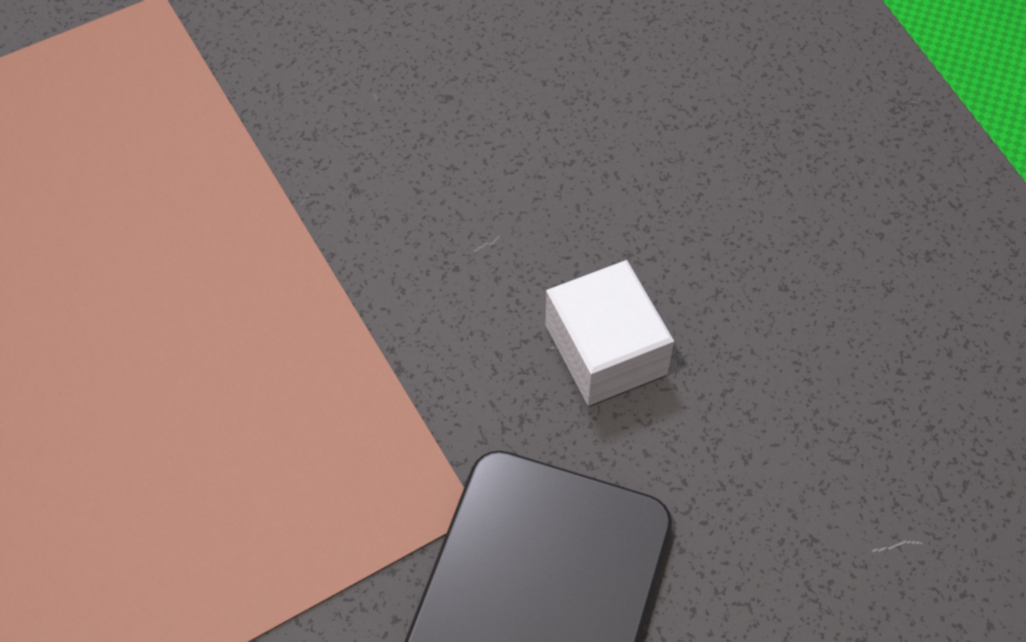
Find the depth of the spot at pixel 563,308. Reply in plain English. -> Approximately 43.0 cm.
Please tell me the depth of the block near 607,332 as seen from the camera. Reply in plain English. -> That's 42.5 cm.
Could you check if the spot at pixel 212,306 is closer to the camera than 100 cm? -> Yes.
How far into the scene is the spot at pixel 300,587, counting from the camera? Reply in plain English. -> About 40.5 cm from the camera.
